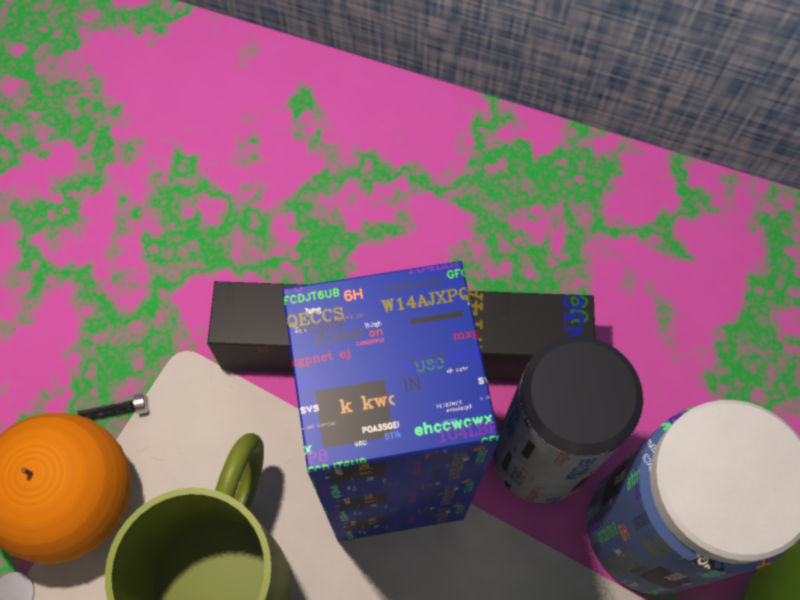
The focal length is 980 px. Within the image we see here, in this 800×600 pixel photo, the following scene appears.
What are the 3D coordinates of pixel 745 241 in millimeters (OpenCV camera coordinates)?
(208, -35, 593)

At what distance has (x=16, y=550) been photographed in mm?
478

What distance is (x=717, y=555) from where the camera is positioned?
1.271ft

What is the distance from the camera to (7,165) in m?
0.609

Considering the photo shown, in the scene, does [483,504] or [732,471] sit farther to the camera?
[483,504]

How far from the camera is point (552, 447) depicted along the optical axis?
0.418 metres

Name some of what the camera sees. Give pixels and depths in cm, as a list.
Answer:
- box (391, 398): 35.4 cm
- bolt (120, 407): 54.6 cm

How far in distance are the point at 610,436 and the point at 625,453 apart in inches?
5.54

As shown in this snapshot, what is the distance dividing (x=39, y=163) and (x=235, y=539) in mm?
266

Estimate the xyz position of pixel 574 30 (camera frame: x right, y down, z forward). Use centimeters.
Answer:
(12.7, -19.6, 71.7)

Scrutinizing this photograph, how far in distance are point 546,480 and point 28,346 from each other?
0.305 meters

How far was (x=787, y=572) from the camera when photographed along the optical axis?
47.0 cm

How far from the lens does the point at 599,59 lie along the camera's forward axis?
0.737 meters

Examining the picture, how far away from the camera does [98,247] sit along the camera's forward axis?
590 mm

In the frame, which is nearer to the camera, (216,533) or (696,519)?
(696,519)

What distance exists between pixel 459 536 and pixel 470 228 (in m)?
0.183

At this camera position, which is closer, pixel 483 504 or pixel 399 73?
pixel 483 504

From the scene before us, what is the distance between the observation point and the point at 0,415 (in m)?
0.553
